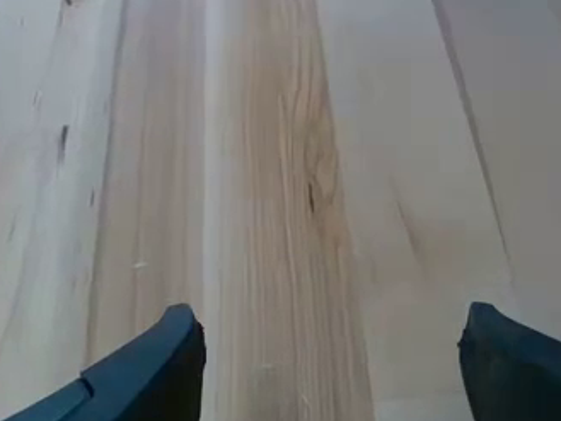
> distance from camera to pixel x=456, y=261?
15.7 cm.
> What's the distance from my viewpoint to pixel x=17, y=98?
About 20.5 cm.
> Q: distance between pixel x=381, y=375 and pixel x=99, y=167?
approx 11.2 cm
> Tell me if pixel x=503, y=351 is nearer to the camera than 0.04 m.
No.
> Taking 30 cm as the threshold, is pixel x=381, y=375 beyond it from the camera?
No.
